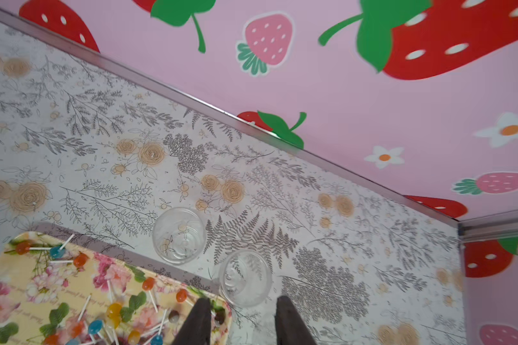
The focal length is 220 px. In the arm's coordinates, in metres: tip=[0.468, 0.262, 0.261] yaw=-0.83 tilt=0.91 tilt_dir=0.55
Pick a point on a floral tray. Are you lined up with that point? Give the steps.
Floral tray: at (3, 300)
Where the gripper would land, going straight down: (204, 299)
Gap right in the picture ≈ -0.238 m
Gap up in the picture ≈ -0.001 m
Picture right, in the arm's axes = (cos(yaw), sin(yaw)) = (cos(-0.83), sin(-0.83)) = (0.675, -0.738)
Picture up, in the arm's axes = (-sin(yaw), cos(yaw)) = (0.738, 0.675)
Move = gap right * picture right + gap up * picture up = -0.238 * (0.675, -0.738) + (-0.001) * (0.738, 0.675) = (-0.161, 0.175) m
New position = tip + move = (0.468, 0.262) + (-0.161, 0.175) = (0.307, 0.437) m
Length of the move = sqrt((-0.161)^2 + 0.175^2) = 0.238 m
Lined up (within 0.02 m)? 0.238 >= 0.02, so no
